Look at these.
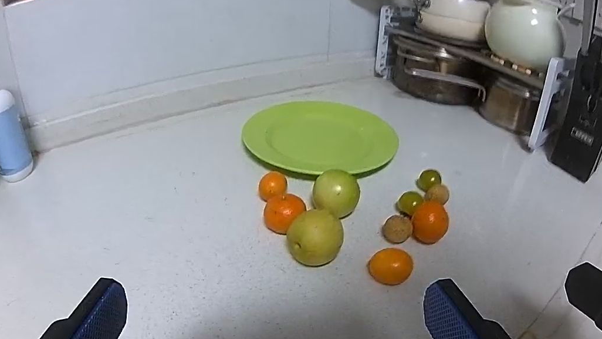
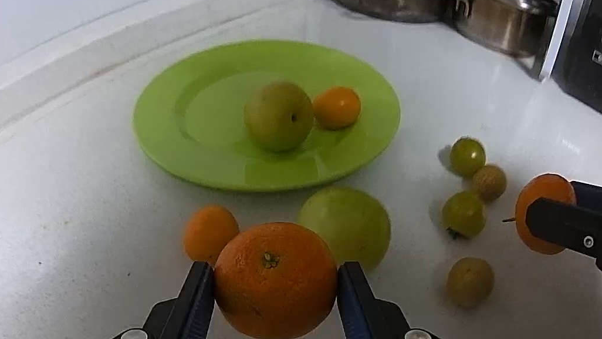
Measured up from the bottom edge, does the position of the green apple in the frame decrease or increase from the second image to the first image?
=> Decrease.
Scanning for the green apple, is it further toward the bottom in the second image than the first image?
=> No.
